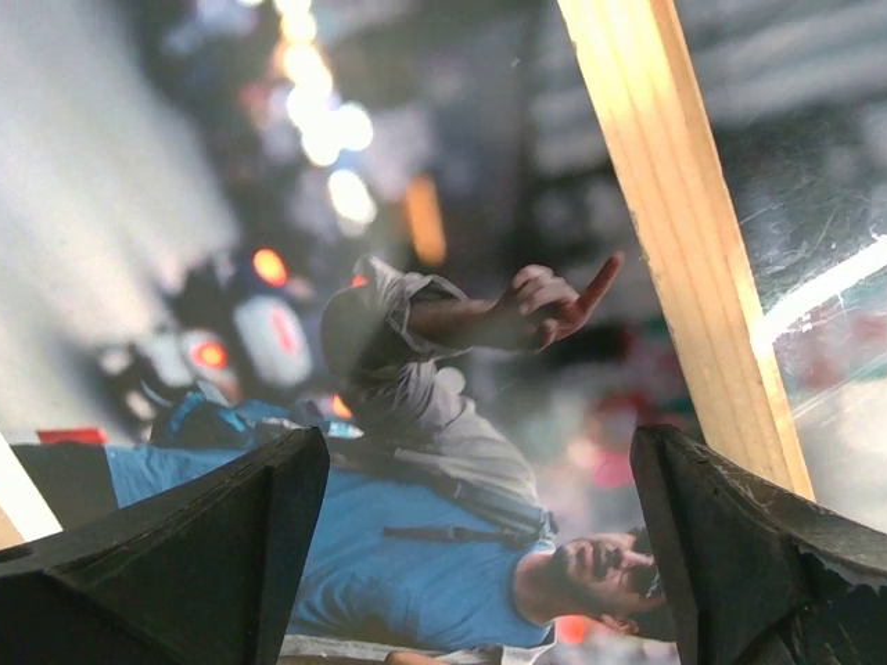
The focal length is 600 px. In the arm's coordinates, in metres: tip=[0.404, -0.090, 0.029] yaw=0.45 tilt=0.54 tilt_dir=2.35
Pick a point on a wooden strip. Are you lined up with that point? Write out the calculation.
Wooden strip: at (625, 33)
Where the gripper would land: (493, 419)
Gap right in the image ≈ 0.030 m
Gap up in the image ≈ 0.091 m
Image right, in the arm's axes = (cos(yaw), sin(yaw)) = (cos(0.45), sin(0.45)) = (0.900, 0.435)
Image up, in the arm's axes = (-sin(yaw), cos(yaw)) = (-0.435, 0.900)
Move = gap right * image right + gap up * image up = 0.030 * (0.900, 0.435) + 0.091 * (-0.435, 0.900) = (-0.013, 0.095) m
Goal = tip + move = (0.404, -0.090) + (-0.013, 0.095) = (0.391, 0.005) m
Distance to move = sqrt((-0.013)^2 + 0.095^2) = 0.096 m
Lined up (within 0.02 m)? 0.096 >= 0.02, so no
